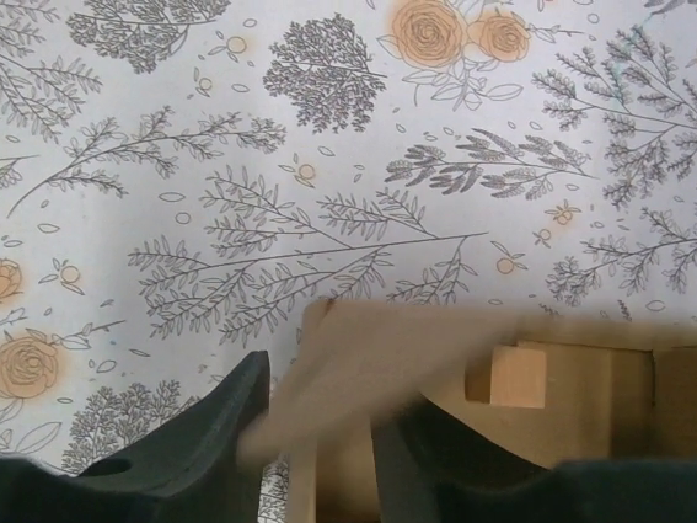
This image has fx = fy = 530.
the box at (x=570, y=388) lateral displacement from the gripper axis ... 12.1cm to the right
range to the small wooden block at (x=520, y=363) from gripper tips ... 11.3cm
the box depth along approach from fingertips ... 5.2cm
